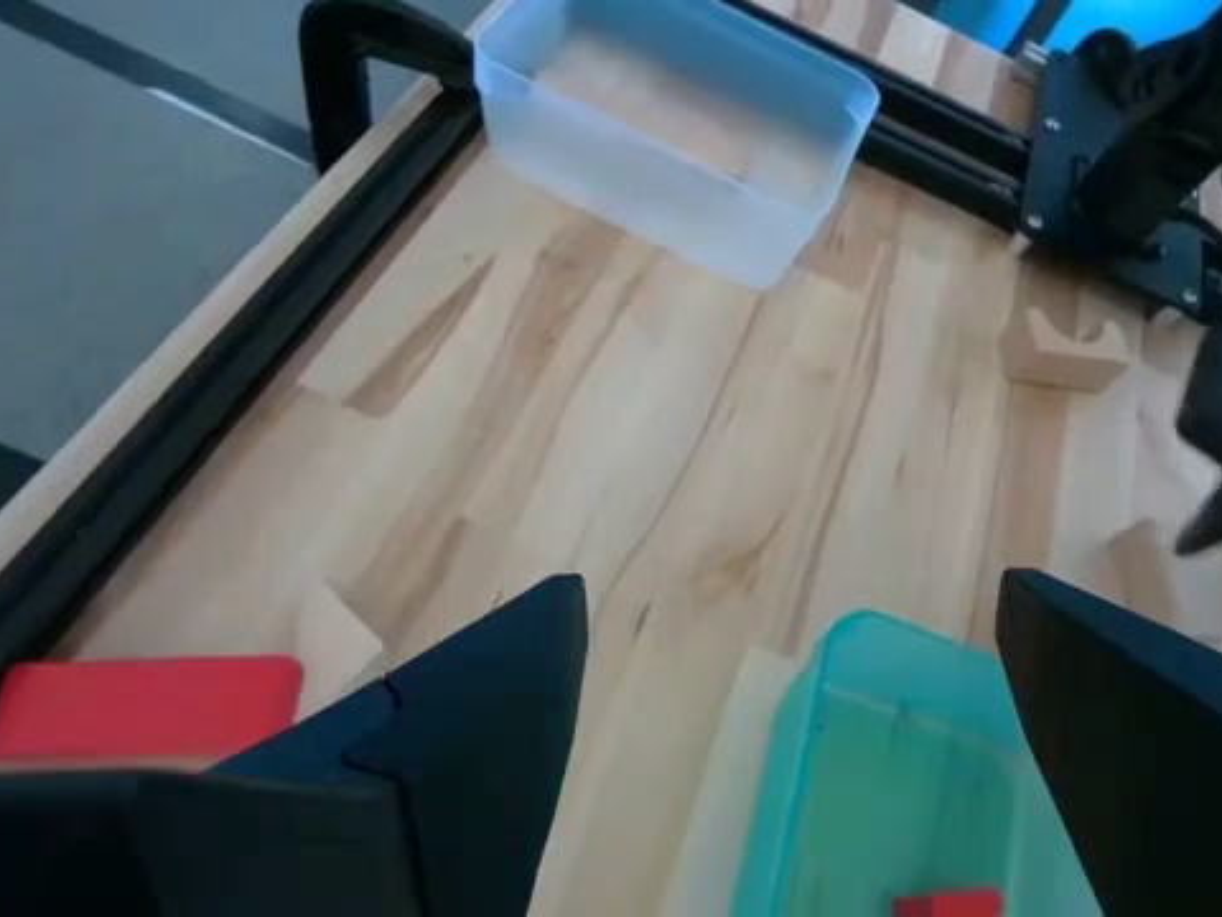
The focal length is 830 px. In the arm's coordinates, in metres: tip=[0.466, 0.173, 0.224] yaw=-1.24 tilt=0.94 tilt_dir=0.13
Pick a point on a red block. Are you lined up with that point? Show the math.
Red block: at (136, 709)
Spot straight below the gripper: (581, 844)
Gap right in the image ≈ -0.143 m
Gap up in the image ≈ 0.029 m
Image right, in the arm's axes = (cos(yaw), sin(yaw)) = (cos(-1.24), sin(-1.24)) = (0.325, -0.946)
Image up, in the arm's axes = (-sin(yaw), cos(yaw)) = (0.946, 0.325)
Move = gap right × image right + gap up × image up = -0.143 × (0.325, -0.946) + 0.029 × (0.946, 0.325) = (-0.019, 0.145) m
Goal = tip + move = (0.466, 0.173) + (-0.019, 0.145) = (0.447, 0.318) m
Distance to move = √((-0.019)² + 0.145²) = 0.146 m
Lined up (within 0.02 m)? 0.146 ≥ 0.02, so no
